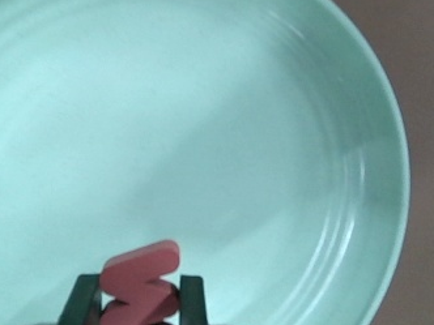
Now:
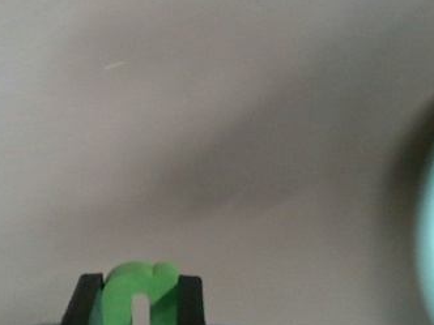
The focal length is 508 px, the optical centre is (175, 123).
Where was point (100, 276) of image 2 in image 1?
on the gripper
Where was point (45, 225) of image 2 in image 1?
out of view
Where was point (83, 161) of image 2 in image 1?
out of view
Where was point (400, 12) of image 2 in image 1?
out of view
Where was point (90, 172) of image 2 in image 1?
out of view
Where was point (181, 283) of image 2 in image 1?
on the gripper
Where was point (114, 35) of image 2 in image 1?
out of view
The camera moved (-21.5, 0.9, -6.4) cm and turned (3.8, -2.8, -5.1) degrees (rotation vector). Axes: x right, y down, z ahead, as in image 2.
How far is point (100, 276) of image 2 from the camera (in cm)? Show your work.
Match in image 1: it moves with the camera, so can't triangulate
Estimated depth ≈ 15.7 cm
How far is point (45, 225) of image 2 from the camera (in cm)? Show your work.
Match in image 1: out of view, so can't triangulate
Estimated depth ≈ 22.7 cm
